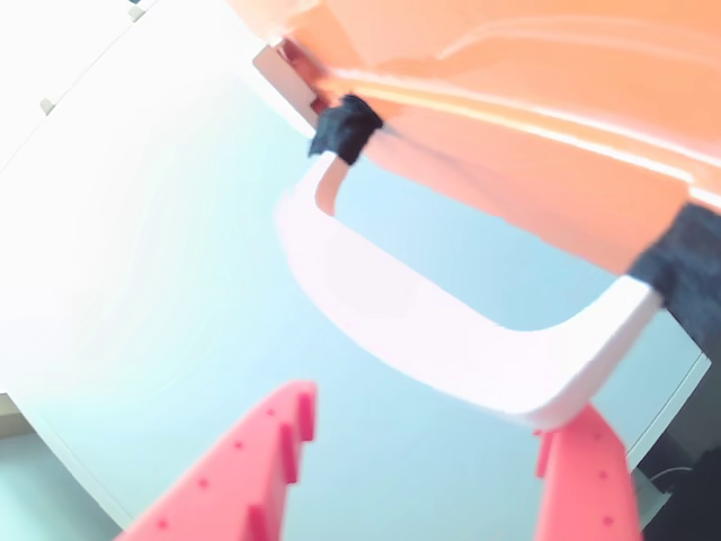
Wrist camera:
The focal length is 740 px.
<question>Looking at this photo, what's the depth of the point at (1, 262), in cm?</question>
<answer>Its depth is about 42 cm.</answer>
